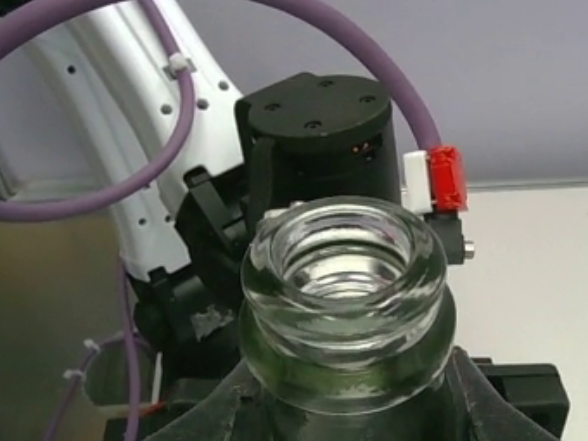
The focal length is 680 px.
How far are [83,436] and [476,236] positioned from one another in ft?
1.44

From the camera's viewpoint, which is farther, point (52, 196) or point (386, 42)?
point (52, 196)

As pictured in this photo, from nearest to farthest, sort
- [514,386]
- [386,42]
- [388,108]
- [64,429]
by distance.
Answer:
[514,386]
[388,108]
[64,429]
[386,42]

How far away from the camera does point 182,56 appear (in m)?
0.37

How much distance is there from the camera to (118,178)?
1.605ft

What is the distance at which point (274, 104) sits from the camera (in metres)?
0.28

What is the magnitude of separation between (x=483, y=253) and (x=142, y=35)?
1.518ft

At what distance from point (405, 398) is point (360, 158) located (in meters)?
0.16

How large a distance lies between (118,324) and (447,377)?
1.955 ft

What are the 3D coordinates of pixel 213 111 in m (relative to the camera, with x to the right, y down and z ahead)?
(-0.040, -0.056, 0.366)

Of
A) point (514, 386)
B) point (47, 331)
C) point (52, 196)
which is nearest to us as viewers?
point (514, 386)

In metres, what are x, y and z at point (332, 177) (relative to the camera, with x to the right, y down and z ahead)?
(0.015, -0.016, 0.258)

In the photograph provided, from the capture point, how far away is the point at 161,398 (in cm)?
60.6

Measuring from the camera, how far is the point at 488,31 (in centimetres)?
72.7

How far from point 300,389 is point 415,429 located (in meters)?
0.02

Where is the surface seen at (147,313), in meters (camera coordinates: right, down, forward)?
(-0.109, 0.072, 0.531)

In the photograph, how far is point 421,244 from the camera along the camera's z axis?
0.338 ft

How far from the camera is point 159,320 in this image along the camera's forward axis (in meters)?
0.53

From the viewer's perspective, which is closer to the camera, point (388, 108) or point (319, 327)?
point (319, 327)

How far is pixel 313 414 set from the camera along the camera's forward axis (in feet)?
0.33

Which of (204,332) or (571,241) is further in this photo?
(571,241)

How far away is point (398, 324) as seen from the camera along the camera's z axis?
97 millimetres

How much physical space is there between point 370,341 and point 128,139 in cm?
40.7
